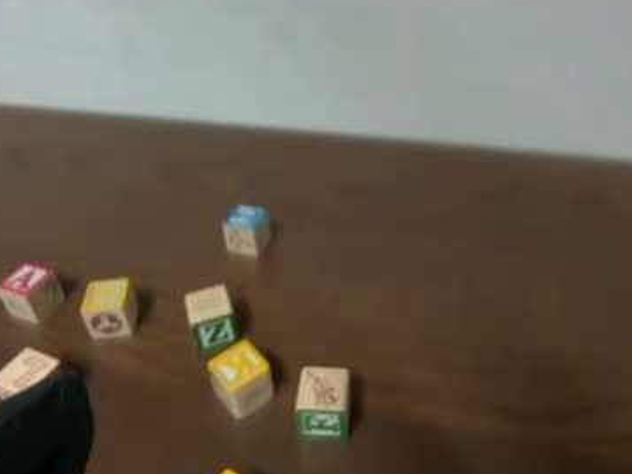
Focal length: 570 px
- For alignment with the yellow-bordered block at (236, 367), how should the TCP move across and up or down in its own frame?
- Move 8.1 cm left and 16.9 cm down.
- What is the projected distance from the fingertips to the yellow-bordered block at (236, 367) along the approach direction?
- That'd be 21.4 cm.
